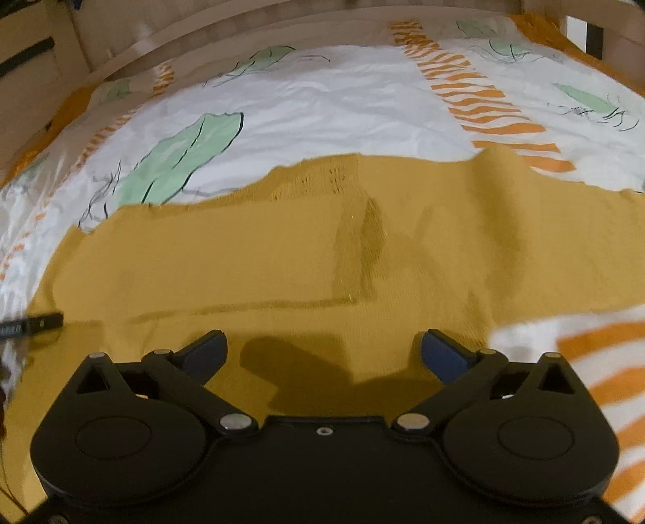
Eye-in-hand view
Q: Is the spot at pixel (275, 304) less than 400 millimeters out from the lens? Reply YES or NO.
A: YES
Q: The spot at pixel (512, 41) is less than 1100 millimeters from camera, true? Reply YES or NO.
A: YES
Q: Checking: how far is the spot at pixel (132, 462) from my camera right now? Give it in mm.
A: 39 millimeters
